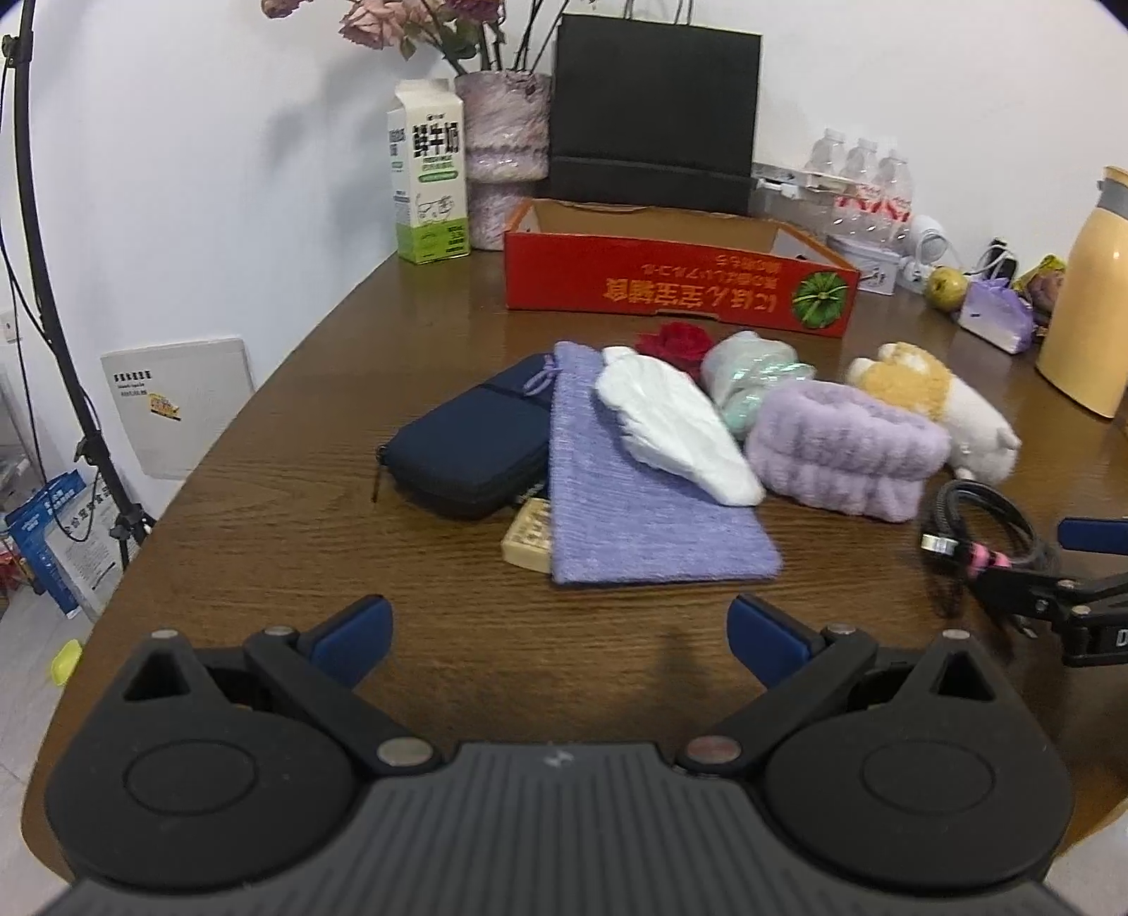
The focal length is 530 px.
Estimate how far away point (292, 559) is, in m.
0.210
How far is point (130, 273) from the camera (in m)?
0.707
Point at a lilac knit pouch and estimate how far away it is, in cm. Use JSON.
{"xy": [635, 508], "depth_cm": 23.3}
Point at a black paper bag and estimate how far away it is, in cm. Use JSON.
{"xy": [653, 120], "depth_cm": 53.5}
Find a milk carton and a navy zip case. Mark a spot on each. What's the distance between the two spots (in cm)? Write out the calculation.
Milk carton: pixel (428, 184), depth ≈ 53.6 cm
Navy zip case: pixel (473, 452), depth ≈ 23.4 cm
Gap in the image plane ≈ 34.4 cm
Depth gap = 53.6 - 23.4 = 30.2 cm
Straight-line distance = √(gap in the image plane² + depth gap²) = √(34.4² + 30.2²) = 45.8 cm
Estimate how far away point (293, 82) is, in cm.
55.8
